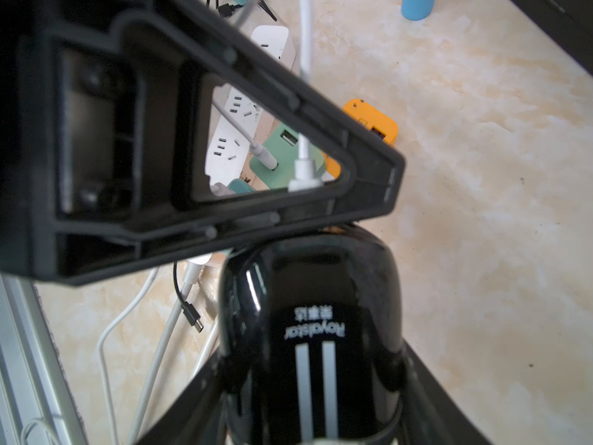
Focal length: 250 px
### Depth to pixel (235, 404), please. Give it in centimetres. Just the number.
6.8

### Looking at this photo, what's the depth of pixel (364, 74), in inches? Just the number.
9.3

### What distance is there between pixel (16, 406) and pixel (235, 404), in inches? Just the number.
13.1

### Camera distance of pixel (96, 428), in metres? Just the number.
0.232

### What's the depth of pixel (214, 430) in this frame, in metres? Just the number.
0.065

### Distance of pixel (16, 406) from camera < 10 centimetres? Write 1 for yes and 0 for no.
0

